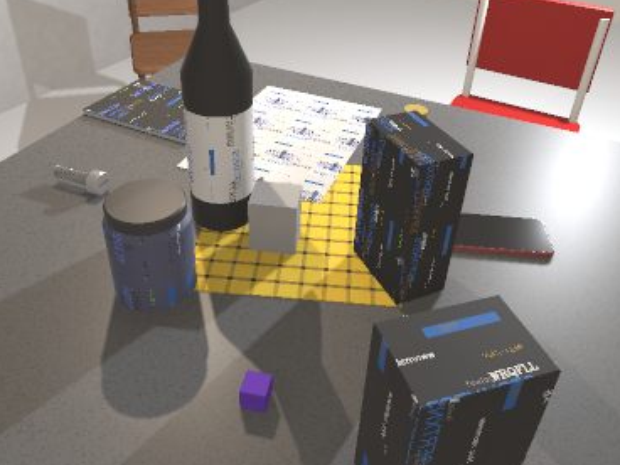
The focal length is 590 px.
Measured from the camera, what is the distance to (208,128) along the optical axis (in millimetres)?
613

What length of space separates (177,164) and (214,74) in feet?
0.84

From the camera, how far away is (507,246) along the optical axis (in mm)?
684

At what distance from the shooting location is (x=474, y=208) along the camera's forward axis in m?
0.76

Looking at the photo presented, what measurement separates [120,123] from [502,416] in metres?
0.72

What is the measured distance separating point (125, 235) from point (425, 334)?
293mm

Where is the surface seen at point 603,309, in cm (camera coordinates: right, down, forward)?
(30.7, 7.9, 62.2)

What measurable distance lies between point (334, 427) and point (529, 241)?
33.9cm

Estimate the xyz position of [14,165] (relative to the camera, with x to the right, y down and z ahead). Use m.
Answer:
(-0.397, -0.090, 0.791)

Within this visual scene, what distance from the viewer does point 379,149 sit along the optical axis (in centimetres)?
56.4

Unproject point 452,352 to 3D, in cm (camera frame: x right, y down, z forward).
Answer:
(8.7, 7.3, 36.5)

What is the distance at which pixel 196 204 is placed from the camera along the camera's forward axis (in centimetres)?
68.8

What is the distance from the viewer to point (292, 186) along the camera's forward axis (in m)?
0.66

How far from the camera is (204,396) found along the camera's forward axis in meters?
0.52

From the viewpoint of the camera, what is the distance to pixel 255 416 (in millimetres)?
507

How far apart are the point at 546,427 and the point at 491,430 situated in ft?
0.55

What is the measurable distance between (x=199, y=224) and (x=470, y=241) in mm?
320

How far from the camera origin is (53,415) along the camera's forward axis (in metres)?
0.50
